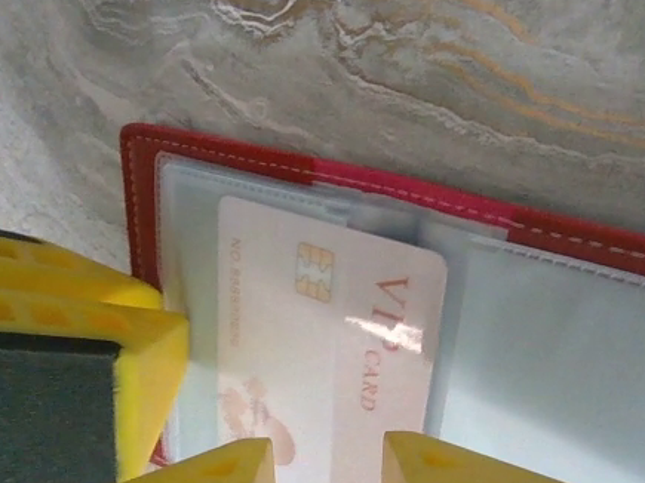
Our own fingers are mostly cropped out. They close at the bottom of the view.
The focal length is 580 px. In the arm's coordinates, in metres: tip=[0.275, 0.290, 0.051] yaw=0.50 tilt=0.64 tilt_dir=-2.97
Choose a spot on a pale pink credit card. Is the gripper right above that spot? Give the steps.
Pale pink credit card: pixel (335, 317)
Where the gripper would land: (410, 388)
Gap right in the picture ≈ -0.017 m
Gap up in the picture ≈ 0.012 m
Picture right, in the arm's axes = (cos(yaw), sin(yaw)) = (cos(0.50), sin(0.50)) = (0.878, 0.479)
Picture up, in the arm's axes = (-sin(yaw), cos(yaw)) = (-0.479, 0.878)
Move = gap right × picture right + gap up × picture up = -0.017 × (0.878, 0.479) + 0.012 × (-0.479, 0.878) = (-0.021, 0.002) m
Goal = tip + move = (0.275, 0.290) + (-0.021, 0.002) = (0.254, 0.292) m
Length of the move = √((-0.021)² + 0.002²) = 0.021 m
Lined up (within 0.02 m)? 0.021 ≥ 0.02, so no
